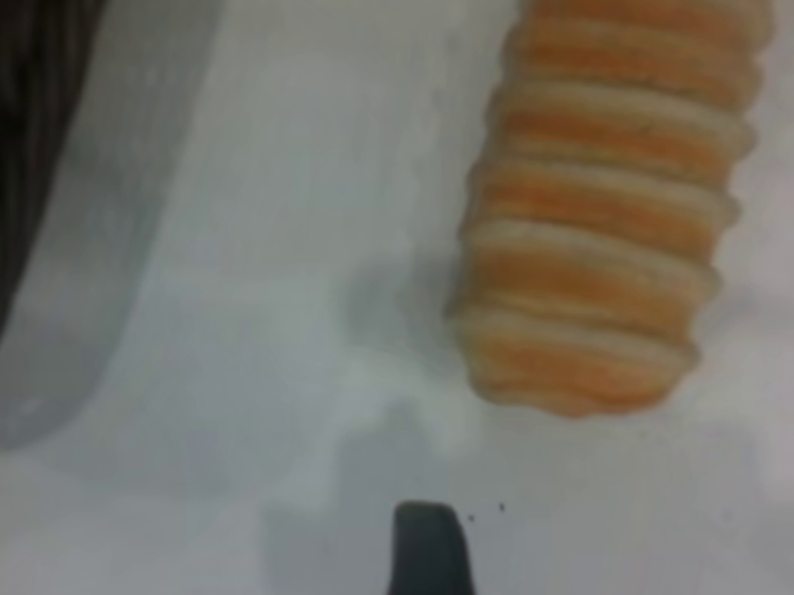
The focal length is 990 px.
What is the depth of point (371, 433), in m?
0.271
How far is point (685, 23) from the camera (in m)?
0.233
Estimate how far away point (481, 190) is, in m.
0.244
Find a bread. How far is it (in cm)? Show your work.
Location: (602, 208)
Edges: (491, 135), (728, 182)
Span in the image = sqrt((728 - 491)^2 + (182 - 135)^2) = 242 px
Physical span ≈ 5.6 cm
Depth = focal length * physical span / span in the image = 990 * 5.6 / 242 = 22.9 cm
